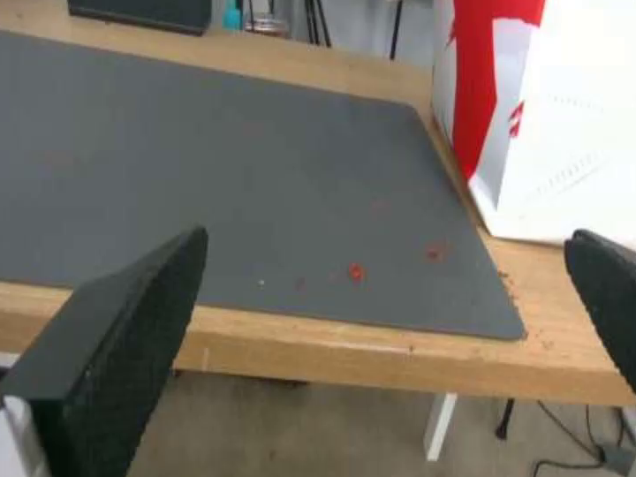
the spot at 314,147 depth estimate - 43.5 centimeters.
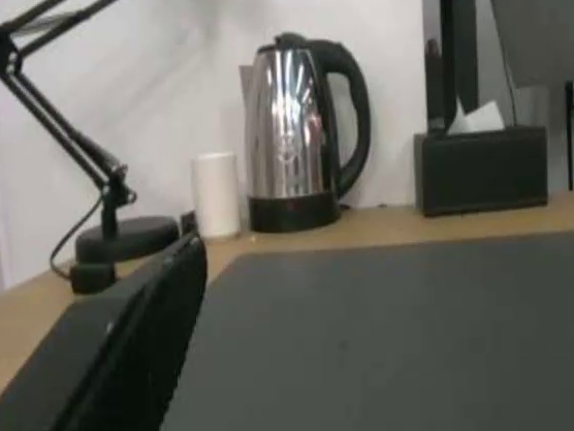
the spot at 177,14 depth estimate - 91.6 centimeters.
